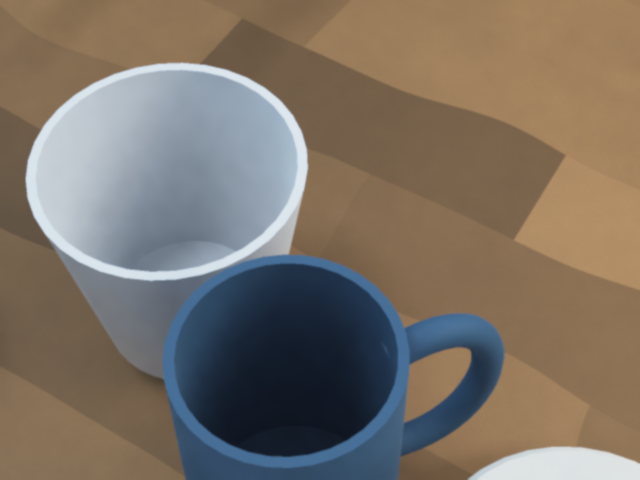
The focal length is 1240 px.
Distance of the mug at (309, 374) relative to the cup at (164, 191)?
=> 98 mm
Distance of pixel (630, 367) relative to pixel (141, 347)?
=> 172 mm
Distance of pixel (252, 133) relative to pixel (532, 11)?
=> 184 mm
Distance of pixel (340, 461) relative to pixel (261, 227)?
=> 147 mm
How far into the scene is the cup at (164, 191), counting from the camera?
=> 451 mm
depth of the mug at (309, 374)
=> 395 mm
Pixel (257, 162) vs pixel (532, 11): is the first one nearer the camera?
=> Yes
